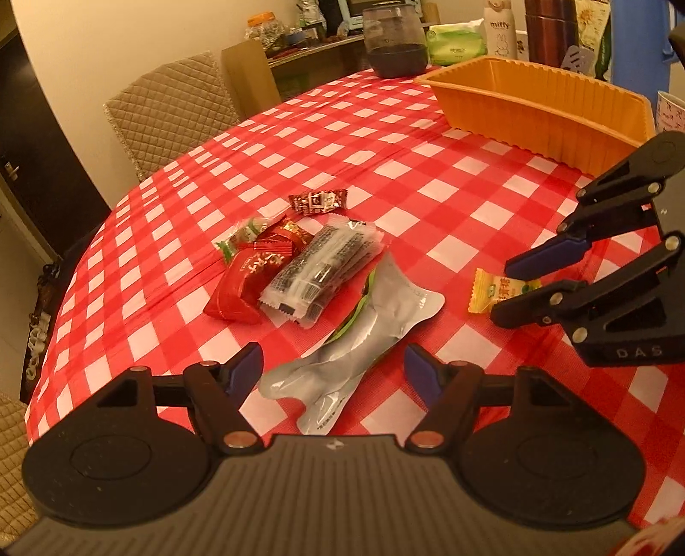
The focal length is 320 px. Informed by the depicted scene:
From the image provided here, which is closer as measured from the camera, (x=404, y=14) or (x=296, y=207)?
(x=296, y=207)

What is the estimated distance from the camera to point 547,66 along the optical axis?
309 mm

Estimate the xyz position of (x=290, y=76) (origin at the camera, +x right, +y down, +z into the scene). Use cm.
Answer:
(-19.4, -88.7, 126.5)

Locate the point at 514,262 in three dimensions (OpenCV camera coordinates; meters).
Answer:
(0.107, -0.004, 0.167)

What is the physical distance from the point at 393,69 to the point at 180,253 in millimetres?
526

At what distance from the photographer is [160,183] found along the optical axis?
46.3 cm

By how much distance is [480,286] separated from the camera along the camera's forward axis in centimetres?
17.7

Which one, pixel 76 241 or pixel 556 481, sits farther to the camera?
pixel 76 241

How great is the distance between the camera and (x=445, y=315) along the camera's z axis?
18.0cm

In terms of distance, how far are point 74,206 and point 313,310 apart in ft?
9.938

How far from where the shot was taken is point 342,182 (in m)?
0.303

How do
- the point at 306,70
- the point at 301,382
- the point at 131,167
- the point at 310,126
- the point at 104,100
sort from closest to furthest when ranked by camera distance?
the point at 301,382
the point at 310,126
the point at 104,100
the point at 131,167
the point at 306,70

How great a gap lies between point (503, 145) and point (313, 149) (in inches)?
8.97

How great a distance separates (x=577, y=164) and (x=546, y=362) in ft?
0.719

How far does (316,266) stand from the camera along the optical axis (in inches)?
7.97

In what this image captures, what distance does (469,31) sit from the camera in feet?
1.702

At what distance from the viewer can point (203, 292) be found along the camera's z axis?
0.243 metres

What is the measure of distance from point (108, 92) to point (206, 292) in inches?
48.08

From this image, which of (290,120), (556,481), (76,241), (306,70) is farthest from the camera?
(76,241)

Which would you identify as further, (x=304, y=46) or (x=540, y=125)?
(x=304, y=46)

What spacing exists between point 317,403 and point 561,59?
677 mm

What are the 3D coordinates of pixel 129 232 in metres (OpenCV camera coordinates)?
(-0.274, -0.051, 0.366)

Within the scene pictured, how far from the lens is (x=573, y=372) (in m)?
0.130
